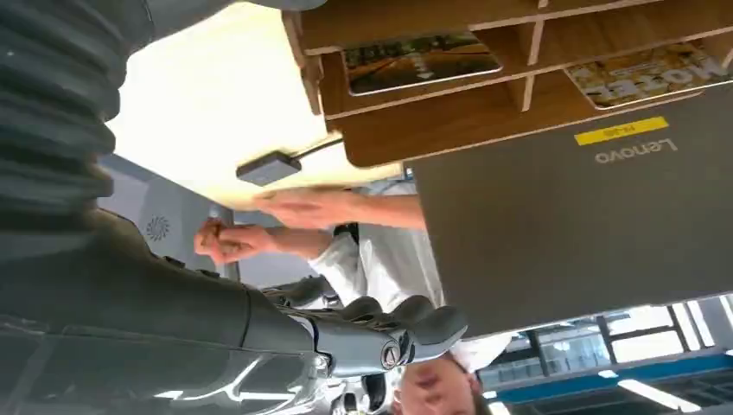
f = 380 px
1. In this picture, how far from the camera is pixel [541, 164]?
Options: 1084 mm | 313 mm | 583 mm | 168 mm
313 mm
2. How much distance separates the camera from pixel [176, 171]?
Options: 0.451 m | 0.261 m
0.451 m
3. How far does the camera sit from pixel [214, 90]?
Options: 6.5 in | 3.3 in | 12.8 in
12.8 in
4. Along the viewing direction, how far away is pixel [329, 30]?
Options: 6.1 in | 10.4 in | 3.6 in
6.1 in
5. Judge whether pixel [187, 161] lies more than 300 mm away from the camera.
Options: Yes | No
Yes
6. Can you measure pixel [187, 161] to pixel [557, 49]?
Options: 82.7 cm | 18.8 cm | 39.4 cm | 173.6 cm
39.4 cm
